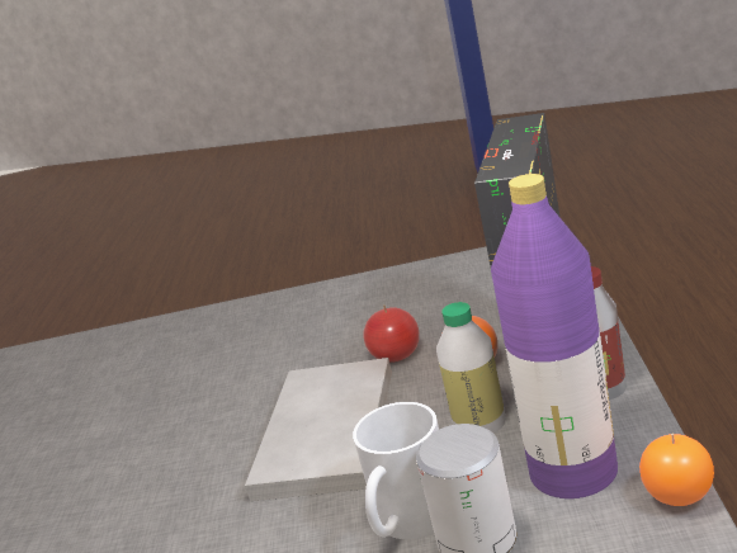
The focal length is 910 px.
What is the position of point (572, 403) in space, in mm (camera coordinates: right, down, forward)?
(185, 116, 815)

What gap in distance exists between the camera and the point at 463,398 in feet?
3.16

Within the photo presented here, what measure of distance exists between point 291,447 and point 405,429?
0.17 metres

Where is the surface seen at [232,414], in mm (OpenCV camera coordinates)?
(-169, 172, 1145)

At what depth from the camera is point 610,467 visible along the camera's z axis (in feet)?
2.83

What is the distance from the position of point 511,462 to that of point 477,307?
0.35m

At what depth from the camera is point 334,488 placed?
3.127ft

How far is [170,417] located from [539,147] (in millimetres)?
583

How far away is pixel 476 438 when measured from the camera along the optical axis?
79.8 centimetres

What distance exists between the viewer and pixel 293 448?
1.00 metres

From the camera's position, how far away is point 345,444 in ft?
3.24

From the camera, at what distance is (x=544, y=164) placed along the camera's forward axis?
96.1 centimetres

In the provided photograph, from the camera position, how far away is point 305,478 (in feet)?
3.12

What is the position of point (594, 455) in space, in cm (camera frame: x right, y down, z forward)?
(21.2, 16.8, 84.3)

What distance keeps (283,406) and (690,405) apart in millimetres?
1288

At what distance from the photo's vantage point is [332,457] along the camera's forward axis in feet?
3.19

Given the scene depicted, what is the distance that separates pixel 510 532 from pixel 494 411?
0.18m
